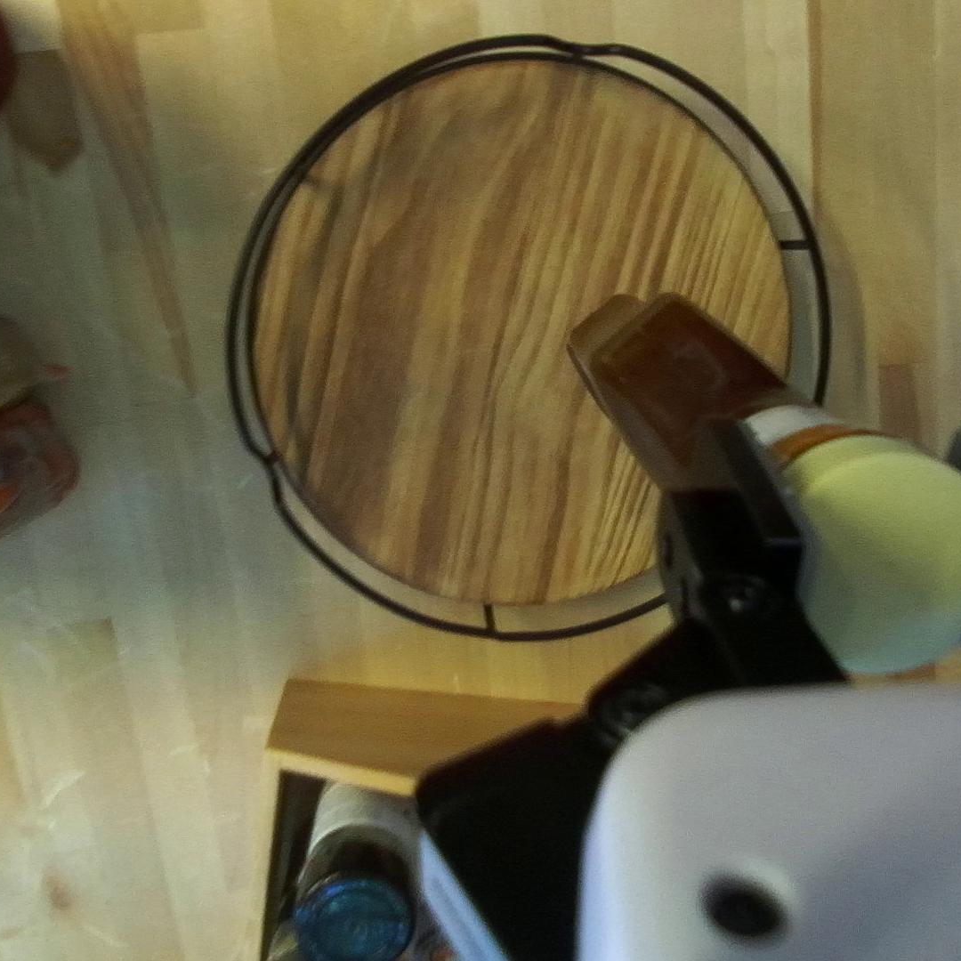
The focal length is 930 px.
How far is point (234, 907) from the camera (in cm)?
46.3
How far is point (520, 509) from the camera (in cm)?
40.9
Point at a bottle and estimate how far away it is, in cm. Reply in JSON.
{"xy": [681, 377], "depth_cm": 21.8}
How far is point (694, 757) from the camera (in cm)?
8.7
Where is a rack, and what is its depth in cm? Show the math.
Position in the image: (430, 358)
Edges: (321, 561), (718, 96)
Size in the image = √((718 - 321)² + (561 - 96)²) = 611 px
Actual size ≈ 27.0 cm
Depth = focal length · actual size / size in the image = 930 · 27.0 / 611 = 41.1 cm
